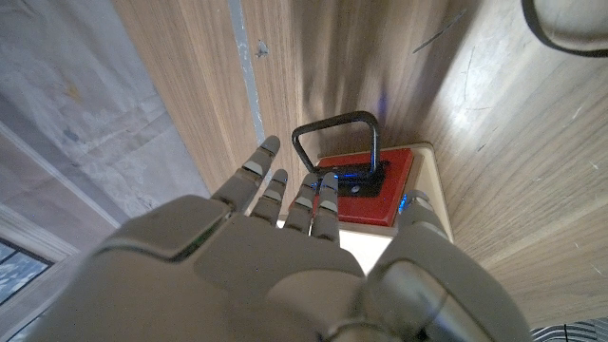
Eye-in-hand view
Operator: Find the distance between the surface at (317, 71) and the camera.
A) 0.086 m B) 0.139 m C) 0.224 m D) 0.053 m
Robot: C) 0.224 m
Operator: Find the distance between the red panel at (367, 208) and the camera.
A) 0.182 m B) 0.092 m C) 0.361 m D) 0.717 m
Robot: A) 0.182 m
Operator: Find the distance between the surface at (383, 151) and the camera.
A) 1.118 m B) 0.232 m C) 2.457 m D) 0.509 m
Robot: B) 0.232 m
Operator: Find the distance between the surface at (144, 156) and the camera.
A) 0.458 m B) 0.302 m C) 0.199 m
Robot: A) 0.458 m
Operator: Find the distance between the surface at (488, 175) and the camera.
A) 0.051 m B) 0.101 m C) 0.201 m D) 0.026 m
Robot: C) 0.201 m
